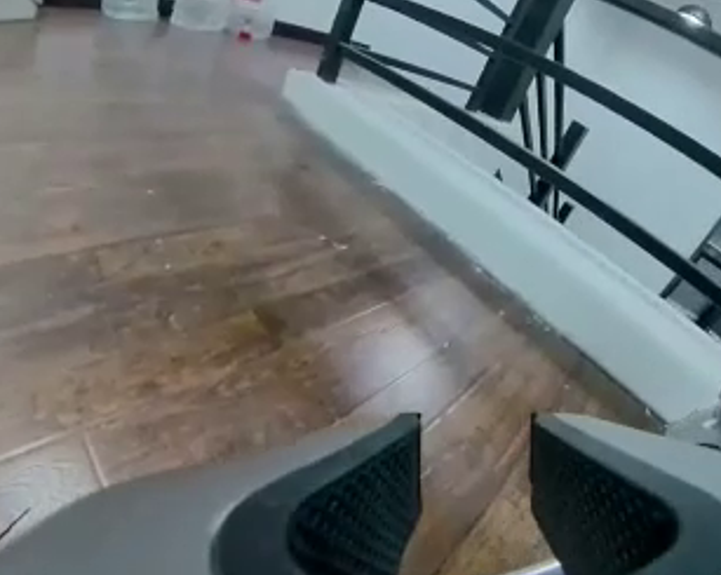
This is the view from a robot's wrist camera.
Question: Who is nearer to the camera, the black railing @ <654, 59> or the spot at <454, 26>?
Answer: the spot at <454, 26>

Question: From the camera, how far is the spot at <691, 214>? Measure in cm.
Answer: ~292.7 cm

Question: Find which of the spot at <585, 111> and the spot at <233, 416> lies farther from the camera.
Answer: the spot at <585, 111>

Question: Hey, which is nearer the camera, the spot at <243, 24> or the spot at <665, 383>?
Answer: the spot at <665, 383>

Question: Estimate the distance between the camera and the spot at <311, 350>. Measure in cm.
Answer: ~40.2 cm

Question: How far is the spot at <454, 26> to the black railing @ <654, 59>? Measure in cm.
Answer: ~473.4 cm

